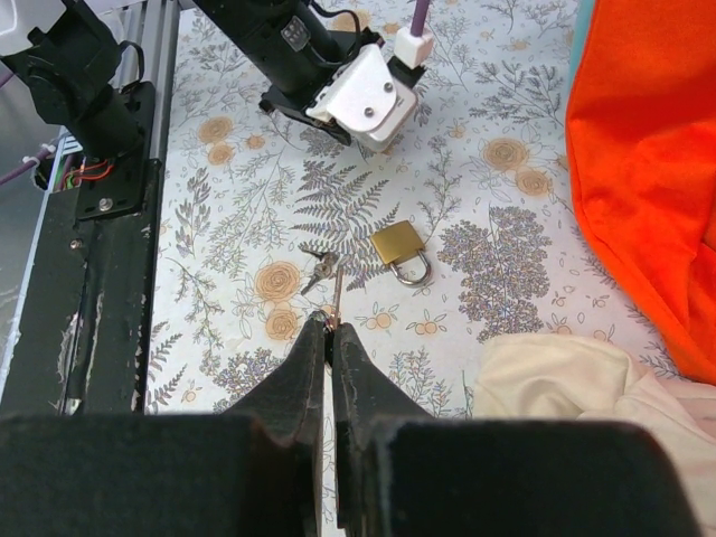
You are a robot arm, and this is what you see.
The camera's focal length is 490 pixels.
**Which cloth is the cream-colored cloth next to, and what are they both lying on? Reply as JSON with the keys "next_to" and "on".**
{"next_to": "orange cloth", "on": "surface with a floral and leaf pattern"}

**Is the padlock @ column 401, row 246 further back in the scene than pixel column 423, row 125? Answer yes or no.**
no

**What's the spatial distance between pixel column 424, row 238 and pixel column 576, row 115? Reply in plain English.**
Between pixel column 424, row 238 and pixel column 576, row 115, the distance is 0.145 m.

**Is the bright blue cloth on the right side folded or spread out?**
The bright cloth there is orange, not blue.

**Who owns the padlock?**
Can't tell from the photo.

